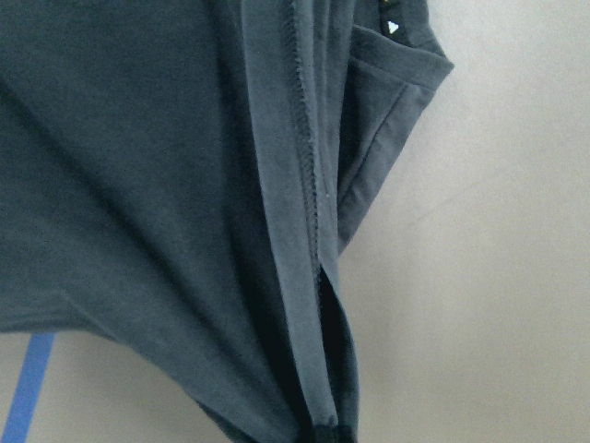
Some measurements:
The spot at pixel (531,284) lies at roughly 21.3 centimetres from the camera.
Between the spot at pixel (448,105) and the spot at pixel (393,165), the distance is 4.3 centimetres.
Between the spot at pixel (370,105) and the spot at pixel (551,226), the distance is 11.2 centimetres.
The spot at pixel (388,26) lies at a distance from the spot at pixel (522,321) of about 15.9 centimetres.
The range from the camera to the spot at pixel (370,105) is 19.8 centimetres.
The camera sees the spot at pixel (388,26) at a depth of 20.5 centimetres.
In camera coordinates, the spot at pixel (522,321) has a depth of 21.1 centimetres.
